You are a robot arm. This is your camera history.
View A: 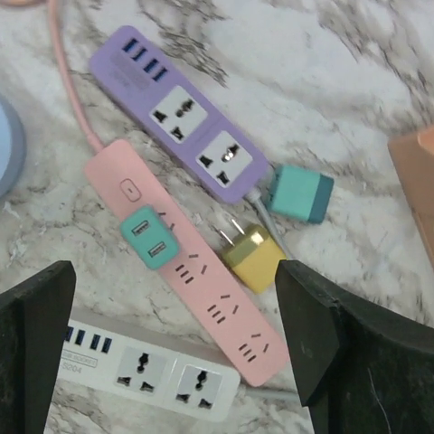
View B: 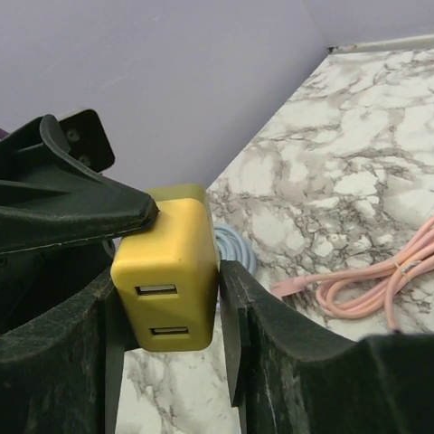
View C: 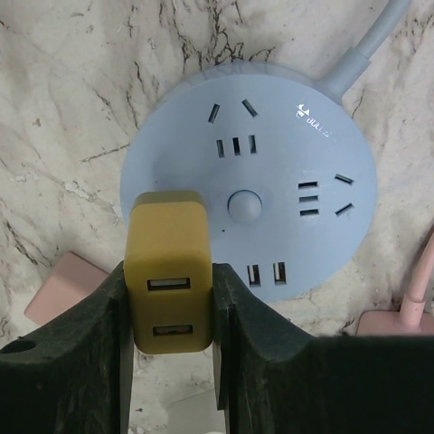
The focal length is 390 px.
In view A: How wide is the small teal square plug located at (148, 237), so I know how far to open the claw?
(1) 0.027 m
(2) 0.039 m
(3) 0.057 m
(1) 0.027 m
